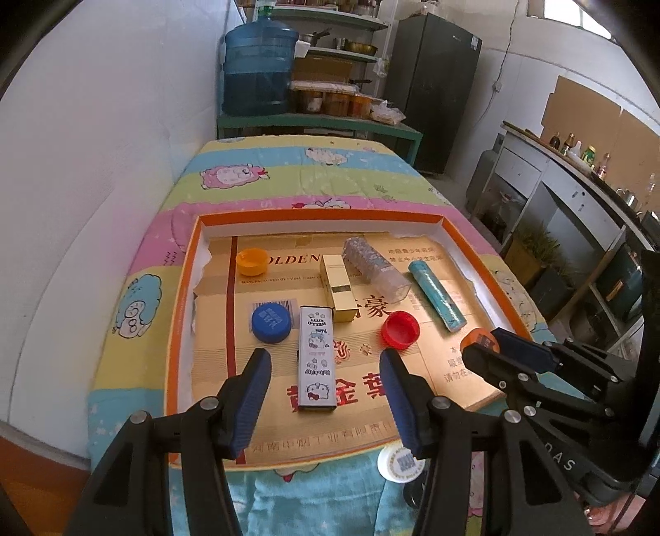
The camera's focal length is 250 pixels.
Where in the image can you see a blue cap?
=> x=270, y=323
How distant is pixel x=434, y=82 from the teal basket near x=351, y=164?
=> I can't find the teal basket in this picture.
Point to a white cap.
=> x=401, y=463
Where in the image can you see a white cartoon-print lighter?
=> x=317, y=359
